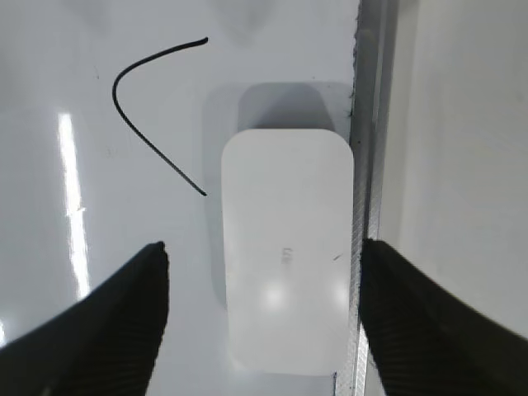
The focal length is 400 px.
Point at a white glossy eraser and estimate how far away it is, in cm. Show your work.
Location: (289, 177)
Edges: (224, 252), (350, 252)
Apparent size = 350 - 224 = 126 px
True size: about 6.0 cm
Distance from the camera = focal length * true size / apparent size = 400 * 6.0 / 126 = 19.0 cm
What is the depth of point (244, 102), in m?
0.204
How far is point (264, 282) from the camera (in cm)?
19.7
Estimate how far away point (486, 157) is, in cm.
20.5
